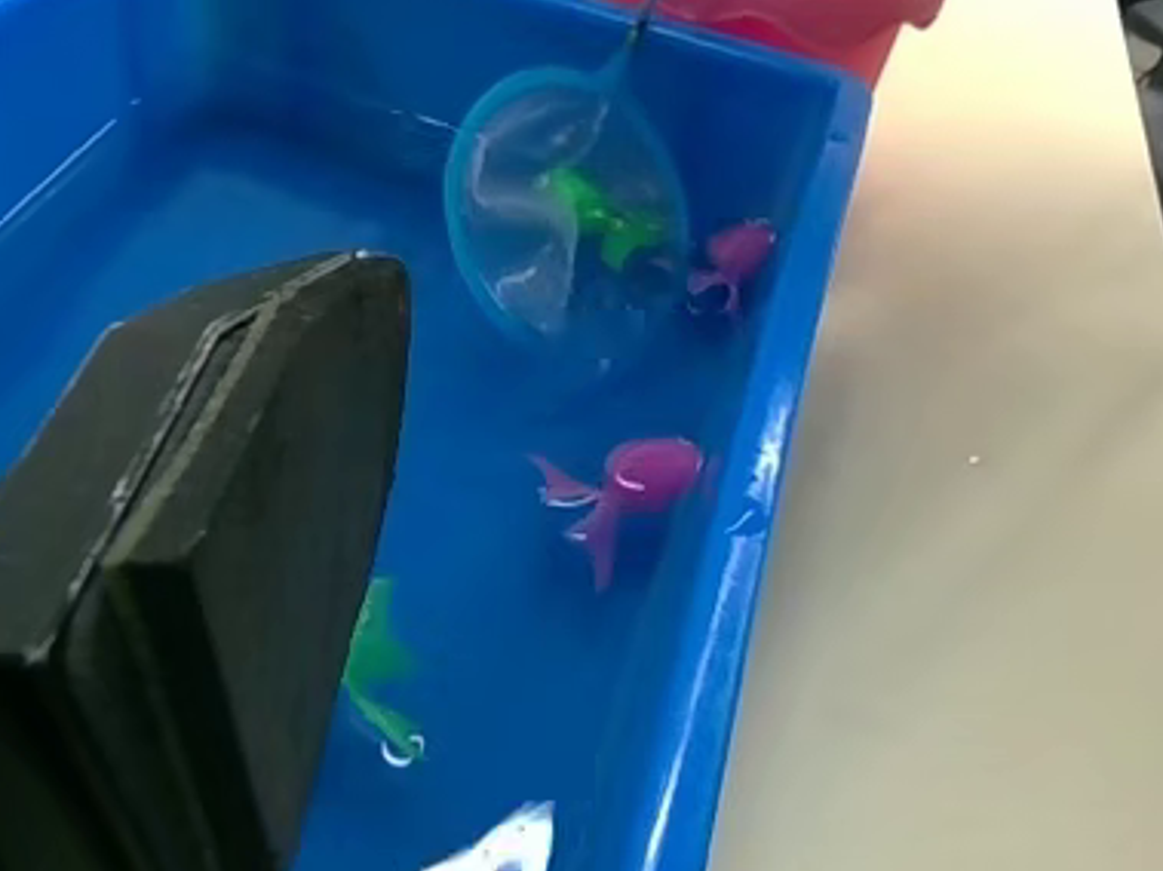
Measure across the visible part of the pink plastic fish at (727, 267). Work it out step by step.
Real span ≈ 2.8 cm
Opposite edges: (700, 312), (756, 220)
Apparent span = √((756 - 700)² + (312 - 220)²) = 108 px
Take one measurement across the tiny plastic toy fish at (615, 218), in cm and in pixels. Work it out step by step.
Real span ≈ 2.6 cm
Opposite edges: (575, 168), (640, 250)
Apparent span = √((640 - 575)² + (250 - 168)²) = 105 px
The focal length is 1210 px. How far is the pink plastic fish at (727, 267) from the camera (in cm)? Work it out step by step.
Distance from the camera = focal length × real span / apparent span = 1210 × 2.8 / 108 = 31.4 cm
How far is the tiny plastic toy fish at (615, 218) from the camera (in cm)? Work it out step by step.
Distance from the camera = focal length × real span / apparent span = 1210 × 2.6 / 105 = 30.0 cm
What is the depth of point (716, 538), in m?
0.182
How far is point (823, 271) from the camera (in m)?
0.236
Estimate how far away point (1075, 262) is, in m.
0.414
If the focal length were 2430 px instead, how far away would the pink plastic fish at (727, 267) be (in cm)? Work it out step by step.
Distance from the camera = focal length × real span / apparent span = 2430 × 2.8 / 108 = 63.0 cm
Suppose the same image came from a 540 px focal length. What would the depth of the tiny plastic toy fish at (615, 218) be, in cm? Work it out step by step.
Distance from the camera = focal length × real span / apparent span = 540 × 2.6 / 105 = 13.4 cm
